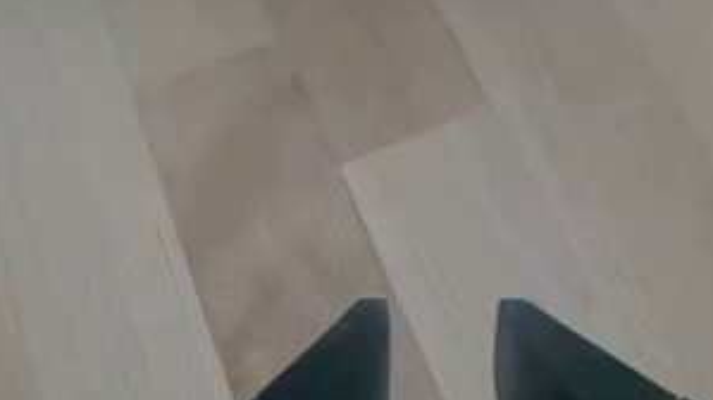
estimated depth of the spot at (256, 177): 8.4 inches.
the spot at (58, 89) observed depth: 9.1 inches.
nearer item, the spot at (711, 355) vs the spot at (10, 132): The spot at (711, 355).
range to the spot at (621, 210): 8.0 inches.
